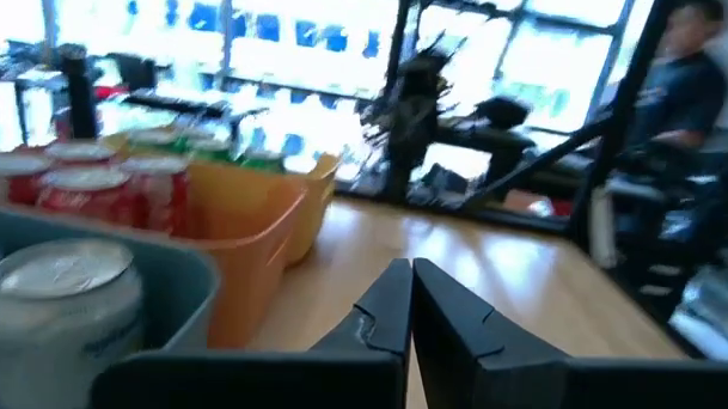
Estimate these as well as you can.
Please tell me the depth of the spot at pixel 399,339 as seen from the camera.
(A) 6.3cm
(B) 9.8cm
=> A
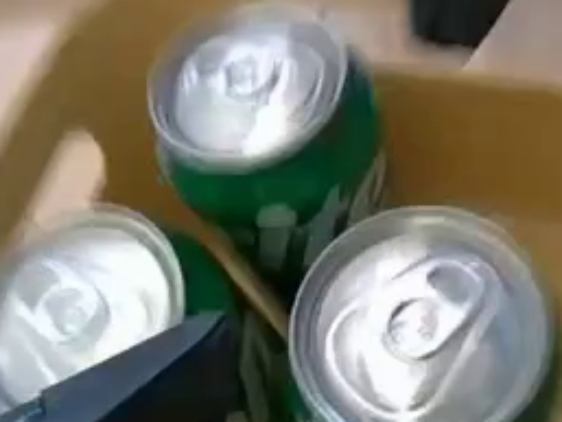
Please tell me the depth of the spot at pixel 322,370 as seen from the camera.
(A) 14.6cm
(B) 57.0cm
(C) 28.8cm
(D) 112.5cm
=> A
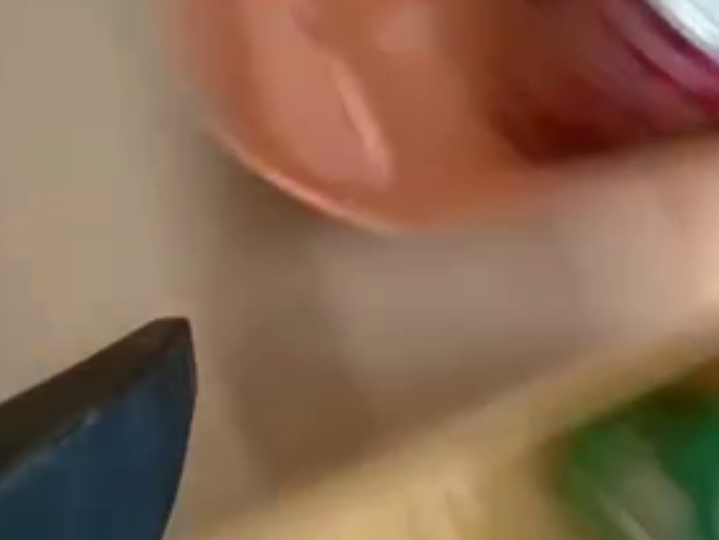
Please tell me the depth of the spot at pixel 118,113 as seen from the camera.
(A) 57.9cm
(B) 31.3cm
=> B
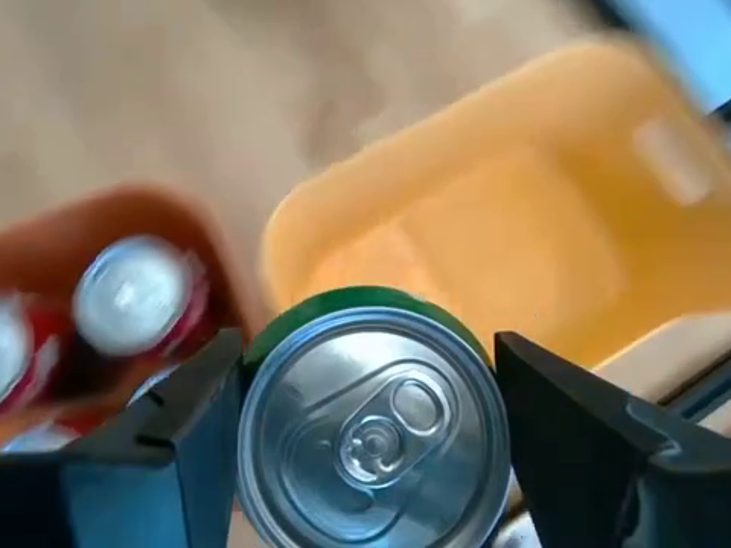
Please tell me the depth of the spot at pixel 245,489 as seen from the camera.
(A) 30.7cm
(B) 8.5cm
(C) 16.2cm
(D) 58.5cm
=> B
